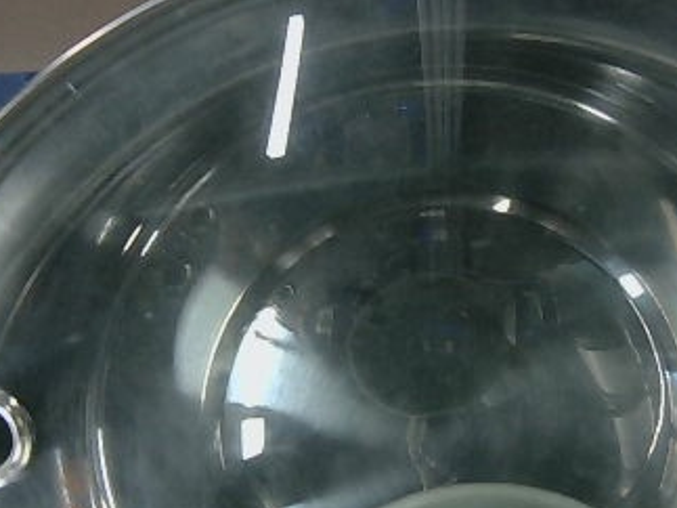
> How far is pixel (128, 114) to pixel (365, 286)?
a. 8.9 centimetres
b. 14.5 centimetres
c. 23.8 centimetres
a. 8.9 centimetres
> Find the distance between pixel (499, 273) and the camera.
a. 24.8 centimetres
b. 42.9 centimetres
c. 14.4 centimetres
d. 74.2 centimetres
a. 24.8 centimetres
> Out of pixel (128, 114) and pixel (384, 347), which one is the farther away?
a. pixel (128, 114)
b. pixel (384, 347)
b. pixel (384, 347)
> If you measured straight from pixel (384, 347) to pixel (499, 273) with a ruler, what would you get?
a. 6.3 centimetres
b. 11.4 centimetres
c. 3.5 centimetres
c. 3.5 centimetres
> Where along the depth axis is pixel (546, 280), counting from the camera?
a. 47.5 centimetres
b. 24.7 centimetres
b. 24.7 centimetres
